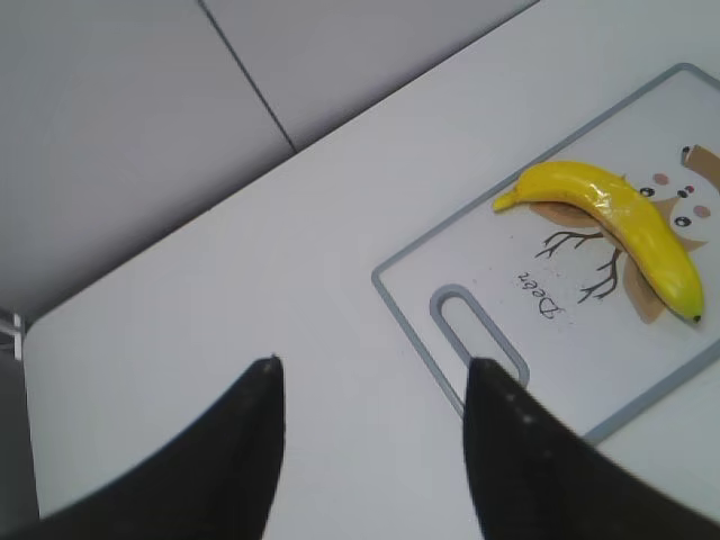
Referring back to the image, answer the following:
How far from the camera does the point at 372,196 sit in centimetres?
57.9

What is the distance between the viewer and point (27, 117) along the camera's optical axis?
0.508m

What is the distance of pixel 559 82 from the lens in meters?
0.568

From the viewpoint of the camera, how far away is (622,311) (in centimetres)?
43.9

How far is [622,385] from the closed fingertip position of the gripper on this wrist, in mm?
358

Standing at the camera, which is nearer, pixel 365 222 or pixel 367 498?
pixel 367 498

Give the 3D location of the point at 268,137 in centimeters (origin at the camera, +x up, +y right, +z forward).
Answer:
(13.4, -10.9, 63.6)

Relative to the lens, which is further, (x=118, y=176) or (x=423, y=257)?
(x=118, y=176)

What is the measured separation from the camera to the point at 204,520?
67 mm

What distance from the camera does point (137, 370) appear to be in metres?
0.576

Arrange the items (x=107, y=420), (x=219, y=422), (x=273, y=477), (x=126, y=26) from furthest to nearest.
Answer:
(x=107, y=420) → (x=126, y=26) → (x=273, y=477) → (x=219, y=422)

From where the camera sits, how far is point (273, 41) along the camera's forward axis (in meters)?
0.552

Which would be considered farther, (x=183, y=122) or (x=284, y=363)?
(x=183, y=122)

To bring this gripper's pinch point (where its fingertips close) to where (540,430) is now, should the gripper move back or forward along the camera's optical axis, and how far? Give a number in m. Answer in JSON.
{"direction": "back", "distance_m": 0.033}

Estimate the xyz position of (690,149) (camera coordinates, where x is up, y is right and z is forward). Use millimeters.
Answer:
(92, 286, 487)

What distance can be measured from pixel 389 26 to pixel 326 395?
0.386m

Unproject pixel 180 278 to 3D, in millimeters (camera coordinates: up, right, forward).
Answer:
(-27, -202, 616)

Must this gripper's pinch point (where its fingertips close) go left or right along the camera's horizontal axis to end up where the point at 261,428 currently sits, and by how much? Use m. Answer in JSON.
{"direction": "left", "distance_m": 0.020}

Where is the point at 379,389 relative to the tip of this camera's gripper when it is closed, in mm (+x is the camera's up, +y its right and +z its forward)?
(-86, 13, 359)

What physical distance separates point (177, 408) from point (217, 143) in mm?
284

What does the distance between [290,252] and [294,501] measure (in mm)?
240

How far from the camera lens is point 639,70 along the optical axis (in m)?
0.543

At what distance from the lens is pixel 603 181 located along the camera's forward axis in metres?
0.460

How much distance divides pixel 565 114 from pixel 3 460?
2.245 feet

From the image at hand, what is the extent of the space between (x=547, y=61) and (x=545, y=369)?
33.4cm

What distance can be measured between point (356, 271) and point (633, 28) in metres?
0.377

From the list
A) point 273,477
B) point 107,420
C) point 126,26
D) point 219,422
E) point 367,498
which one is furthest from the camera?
point 107,420
